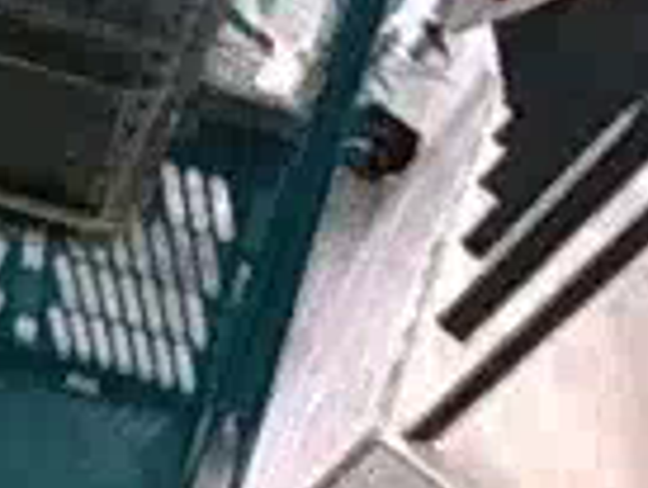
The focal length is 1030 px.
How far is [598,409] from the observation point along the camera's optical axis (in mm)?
1545

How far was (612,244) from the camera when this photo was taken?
3.390 feet

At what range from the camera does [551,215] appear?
138.5 centimetres

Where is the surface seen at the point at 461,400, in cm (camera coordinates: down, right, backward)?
(16.6, 13.8, -112.6)

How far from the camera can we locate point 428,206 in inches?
80.45

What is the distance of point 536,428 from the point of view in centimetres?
137.3

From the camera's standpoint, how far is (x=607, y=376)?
1.674 m

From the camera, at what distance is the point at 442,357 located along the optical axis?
4.499ft

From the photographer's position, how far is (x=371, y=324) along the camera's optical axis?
5.295 ft

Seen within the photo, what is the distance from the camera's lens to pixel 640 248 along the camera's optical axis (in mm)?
1024
